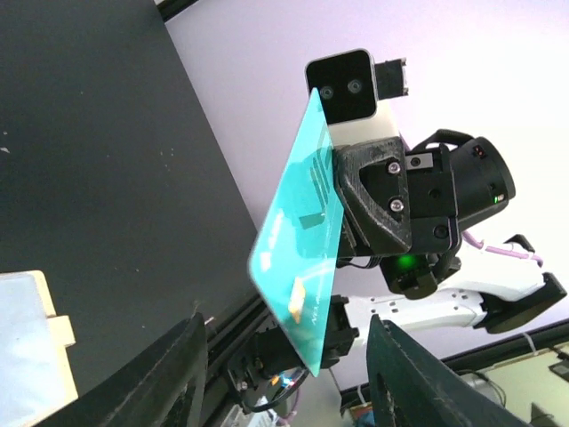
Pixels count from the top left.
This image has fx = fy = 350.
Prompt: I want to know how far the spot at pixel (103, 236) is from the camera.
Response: 34.4 cm.

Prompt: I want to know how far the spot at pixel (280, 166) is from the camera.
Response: 81.2 cm.

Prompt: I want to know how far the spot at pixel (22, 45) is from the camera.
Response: 35.2 cm.

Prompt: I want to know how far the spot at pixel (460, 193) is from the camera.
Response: 25.6 cm.

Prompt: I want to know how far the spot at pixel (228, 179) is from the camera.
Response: 73.3 cm.

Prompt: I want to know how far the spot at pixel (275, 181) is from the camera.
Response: 81.8 cm.

